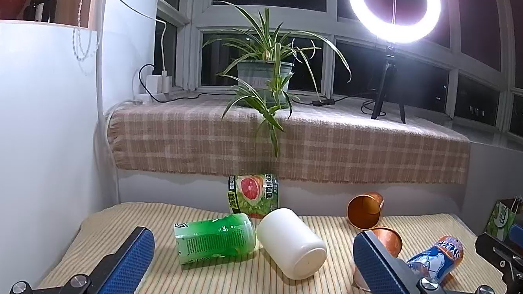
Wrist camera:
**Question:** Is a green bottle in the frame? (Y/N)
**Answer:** Y

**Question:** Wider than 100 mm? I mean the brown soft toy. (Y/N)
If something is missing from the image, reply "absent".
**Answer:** absent

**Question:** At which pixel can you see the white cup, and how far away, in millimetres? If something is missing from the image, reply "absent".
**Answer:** x=291, y=242, 309 mm

